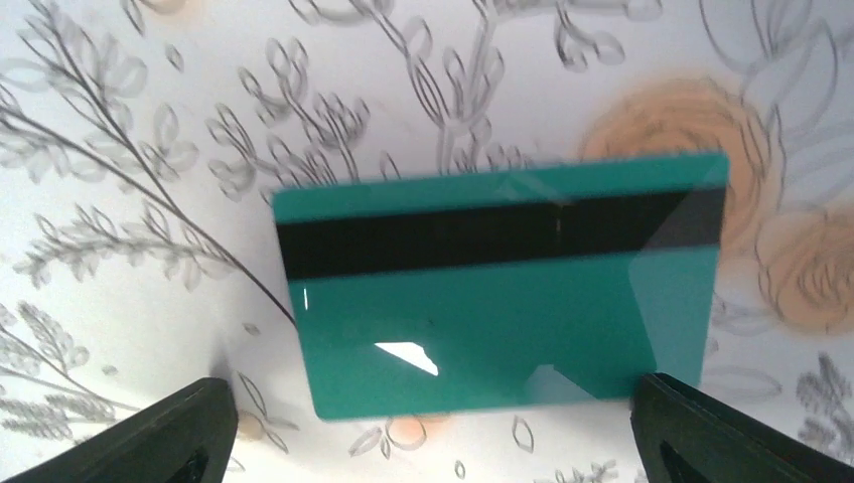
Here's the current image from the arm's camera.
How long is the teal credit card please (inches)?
Approx. 3.4 inches.
